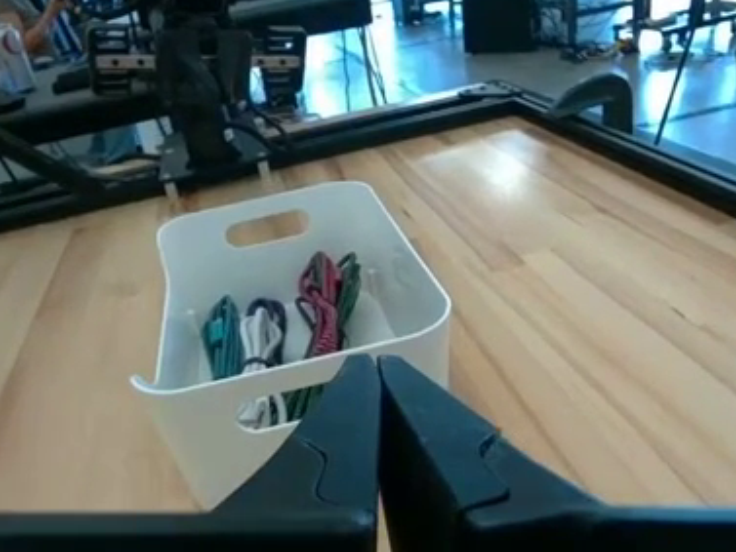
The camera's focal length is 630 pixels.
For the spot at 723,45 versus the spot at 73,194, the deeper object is the spot at 723,45.
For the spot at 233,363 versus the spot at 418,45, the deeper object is the spot at 418,45.
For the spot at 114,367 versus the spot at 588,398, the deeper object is the spot at 114,367.
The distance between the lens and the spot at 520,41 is 4919 millimetres.
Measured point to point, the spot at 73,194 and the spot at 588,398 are 589 millimetres apart.
